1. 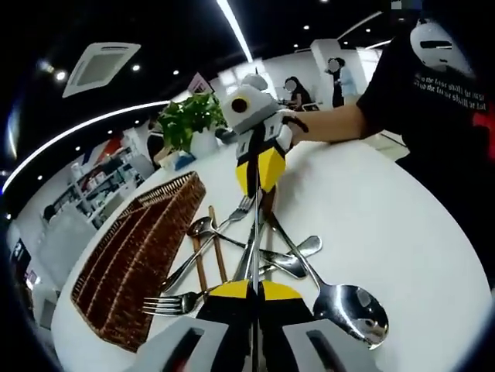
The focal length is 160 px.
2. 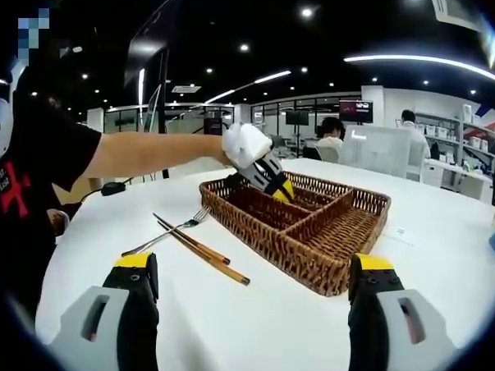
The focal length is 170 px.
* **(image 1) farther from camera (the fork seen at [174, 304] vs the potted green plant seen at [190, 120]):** The potted green plant.
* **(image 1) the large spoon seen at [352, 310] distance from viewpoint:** 3.2 in.
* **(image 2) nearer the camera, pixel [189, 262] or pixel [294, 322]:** Pixel [294, 322].
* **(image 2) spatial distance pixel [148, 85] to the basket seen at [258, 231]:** 214.6 in.
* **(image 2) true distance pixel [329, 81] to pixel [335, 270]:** 216.0 in.
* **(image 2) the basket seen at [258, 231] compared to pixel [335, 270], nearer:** Pixel [335, 270].
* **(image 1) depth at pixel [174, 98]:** 152.7 in.
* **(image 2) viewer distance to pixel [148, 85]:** 149.8 in.
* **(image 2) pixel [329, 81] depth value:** 158.1 in.
